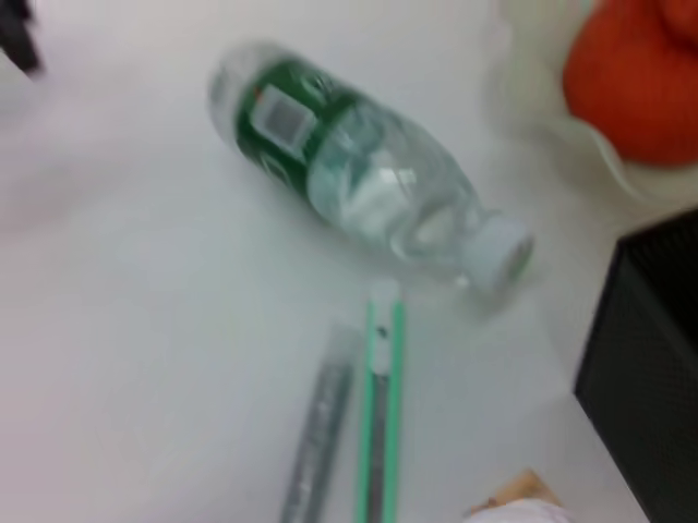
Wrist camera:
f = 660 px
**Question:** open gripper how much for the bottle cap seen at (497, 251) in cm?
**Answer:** I'd estimate 3.2 cm.

